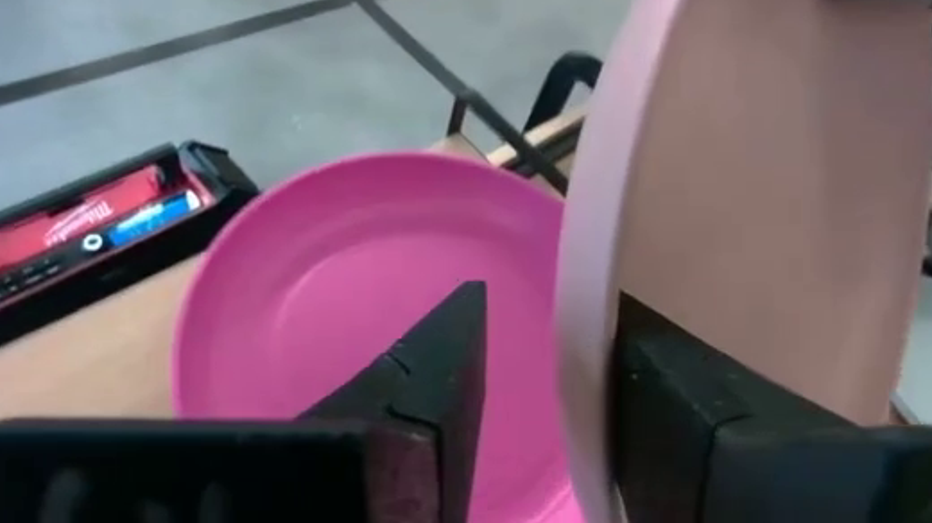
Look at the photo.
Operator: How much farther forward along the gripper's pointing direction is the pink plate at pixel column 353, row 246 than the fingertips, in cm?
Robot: The pink plate at pixel column 353, row 246 is 16cm ahead.
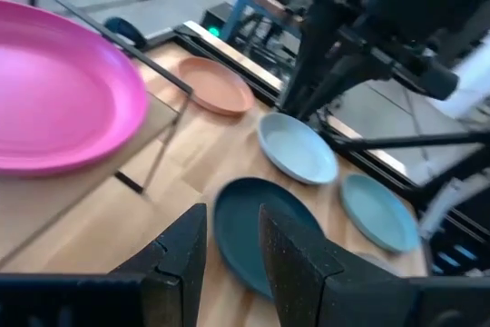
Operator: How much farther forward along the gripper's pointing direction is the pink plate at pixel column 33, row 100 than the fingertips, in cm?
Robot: The pink plate at pixel column 33, row 100 is 14cm ahead.
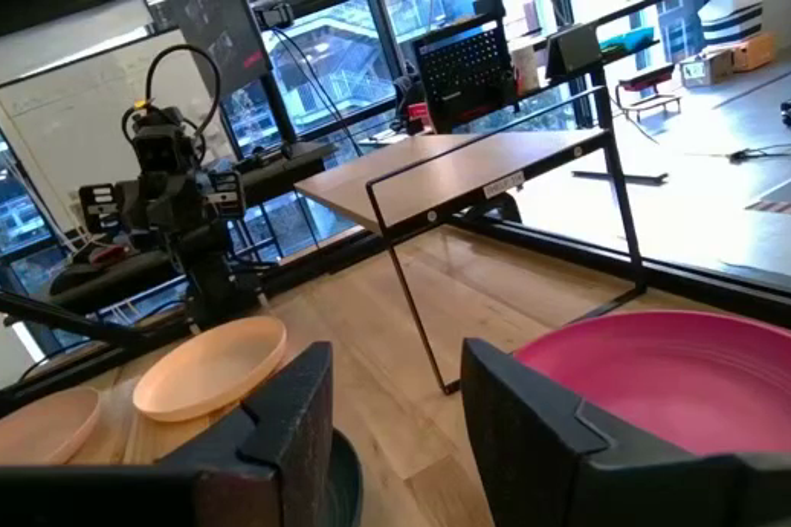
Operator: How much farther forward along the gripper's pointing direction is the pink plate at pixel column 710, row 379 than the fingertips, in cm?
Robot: The pink plate at pixel column 710, row 379 is 17cm ahead.
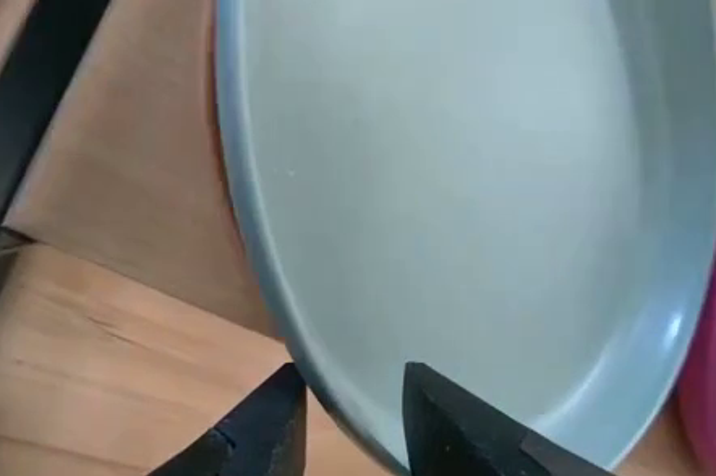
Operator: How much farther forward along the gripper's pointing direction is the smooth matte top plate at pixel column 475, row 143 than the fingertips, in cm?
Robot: The smooth matte top plate at pixel column 475, row 143 is 6cm ahead.
